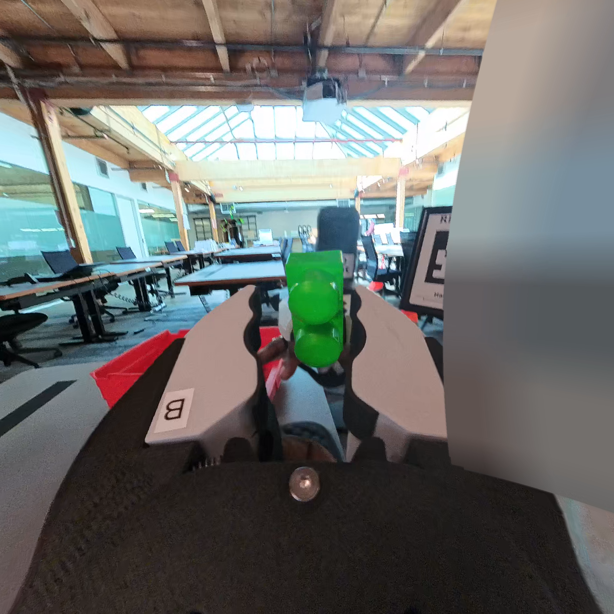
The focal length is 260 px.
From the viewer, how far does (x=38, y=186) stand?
4633 millimetres

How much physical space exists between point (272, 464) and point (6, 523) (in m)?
0.473

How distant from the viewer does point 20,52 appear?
10.229 feet

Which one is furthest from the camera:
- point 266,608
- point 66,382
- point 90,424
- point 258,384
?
point 66,382

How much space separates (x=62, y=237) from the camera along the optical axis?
196.44 inches

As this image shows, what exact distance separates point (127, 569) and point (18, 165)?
686.2cm

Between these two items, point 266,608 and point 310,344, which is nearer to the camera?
point 266,608

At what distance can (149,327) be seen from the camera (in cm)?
323.4

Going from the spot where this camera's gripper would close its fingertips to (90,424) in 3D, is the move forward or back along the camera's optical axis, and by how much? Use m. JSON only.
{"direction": "forward", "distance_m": 0.318}

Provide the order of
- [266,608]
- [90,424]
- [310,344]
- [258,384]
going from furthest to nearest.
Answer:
[90,424] > [310,344] > [258,384] > [266,608]

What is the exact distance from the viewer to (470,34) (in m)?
3.254

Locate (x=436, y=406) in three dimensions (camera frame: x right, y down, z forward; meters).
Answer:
(0.034, 0.026, 0.068)

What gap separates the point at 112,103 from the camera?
11.526ft

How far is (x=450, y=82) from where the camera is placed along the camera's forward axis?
372.1 centimetres

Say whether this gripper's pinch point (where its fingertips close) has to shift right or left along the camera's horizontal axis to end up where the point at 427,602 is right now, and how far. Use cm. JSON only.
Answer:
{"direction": "right", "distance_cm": 1.8}

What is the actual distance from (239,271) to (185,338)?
213.8 centimetres

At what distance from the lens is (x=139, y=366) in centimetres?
53.1

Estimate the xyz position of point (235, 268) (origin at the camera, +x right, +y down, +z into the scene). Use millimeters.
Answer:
(-666, -361, 2391)

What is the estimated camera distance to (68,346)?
2.765 metres

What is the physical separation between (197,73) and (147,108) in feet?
6.881

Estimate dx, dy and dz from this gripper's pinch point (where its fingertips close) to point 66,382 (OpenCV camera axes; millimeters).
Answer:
(-575, 190, 472)

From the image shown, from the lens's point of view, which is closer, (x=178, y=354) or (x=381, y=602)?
(x=381, y=602)

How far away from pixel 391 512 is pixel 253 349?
0.201 ft

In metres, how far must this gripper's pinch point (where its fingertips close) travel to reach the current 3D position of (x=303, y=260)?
0.017

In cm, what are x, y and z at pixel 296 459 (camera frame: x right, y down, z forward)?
(-1.2, 18.1, 30.7)

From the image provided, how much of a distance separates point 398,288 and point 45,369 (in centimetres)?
390.5

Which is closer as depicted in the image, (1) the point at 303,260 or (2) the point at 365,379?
(2) the point at 365,379
